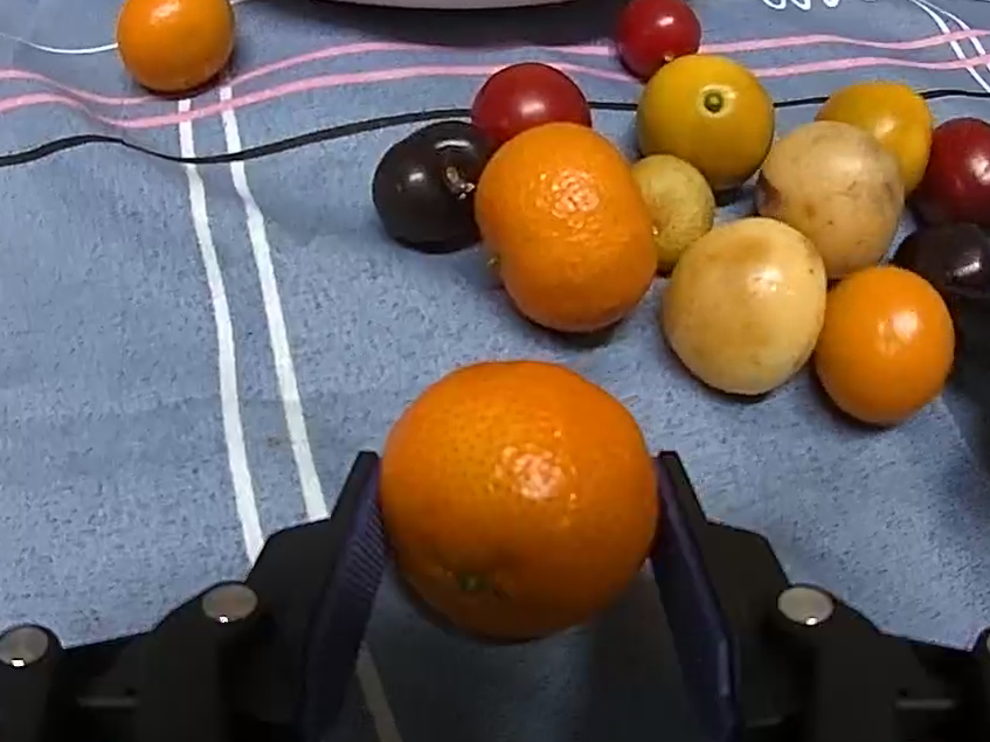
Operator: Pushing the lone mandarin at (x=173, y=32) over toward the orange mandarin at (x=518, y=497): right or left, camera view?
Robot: right
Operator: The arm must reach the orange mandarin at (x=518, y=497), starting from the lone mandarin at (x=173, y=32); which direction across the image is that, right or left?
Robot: right
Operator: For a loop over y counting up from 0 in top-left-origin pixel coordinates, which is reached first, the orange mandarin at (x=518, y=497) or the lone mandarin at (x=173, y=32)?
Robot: the lone mandarin
